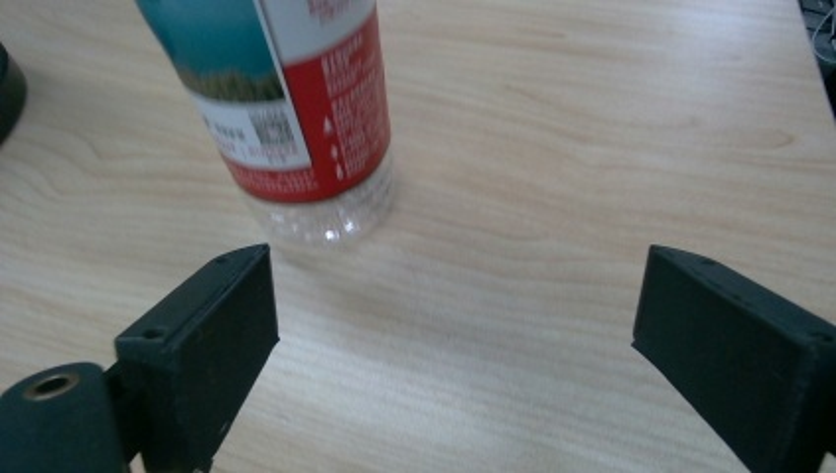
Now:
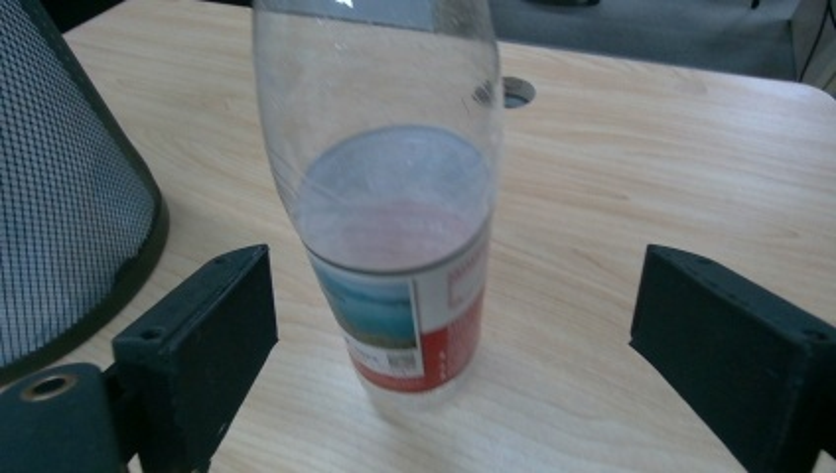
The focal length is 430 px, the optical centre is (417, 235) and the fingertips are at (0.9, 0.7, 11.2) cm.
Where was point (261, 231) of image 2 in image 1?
[142, 94]
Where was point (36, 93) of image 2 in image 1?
out of view
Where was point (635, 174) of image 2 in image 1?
[573, 14]
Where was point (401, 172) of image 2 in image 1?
out of view
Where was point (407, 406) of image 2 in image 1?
[313, 243]
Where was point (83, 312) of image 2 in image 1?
out of view
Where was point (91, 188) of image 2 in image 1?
out of view
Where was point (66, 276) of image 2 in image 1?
out of view
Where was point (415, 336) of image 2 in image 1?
[275, 68]
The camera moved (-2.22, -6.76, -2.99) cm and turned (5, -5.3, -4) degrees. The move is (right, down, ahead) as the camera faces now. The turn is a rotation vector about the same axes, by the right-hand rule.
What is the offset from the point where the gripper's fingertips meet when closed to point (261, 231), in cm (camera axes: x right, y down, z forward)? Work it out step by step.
Match in image 1: (142, 94)
Lens distortion: small
With the camera's turn undone = (142, 94) rotated by (-5, 5.3, 4) degrees = (209, 125)
Shift in y = 125 - 231 = -106 px
Pixels from centre = 125 - 235 = -110 px
Depth = (focal length * move down - pixels from centre * move ahead) / shift = (430 * (-6.76) - (-110) * (-2.99)) / (-106) = (-2906.8 - 328.9) / (-106) = -3235.7 / (-106) = 30.5 cm
Right of the camera = (x - centre x) * depth / focal length = (261 - 417) * 30.5 / 430 = -11.1 cm
Down from the camera = (y - centre y) * depth / focal length = (231 - 235) * 30.5 / 430 = -0.3 cm
Offset = (right, down, depth) - fingertips = (-11.1, -0.3, 30.5) - (0.9, 0.7, 11.2) = (-12.0, -1.0, 19.3) cm
Between the fingers? no
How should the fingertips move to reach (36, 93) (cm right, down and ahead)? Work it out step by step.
Match in image 1: out of view, so can't triangulate
Estimated depth: about 20.5 cm
Right of the camera: about -18.3 cm
Down from the camera: about -6.9 cm
Offset = (right, down, depth) - fingertips = (-18.3, -6.9, 20.5) - (0.9, 0.7, 11.2) = (-19.2, -7.6, 9.3) cm
Between the fingers? no
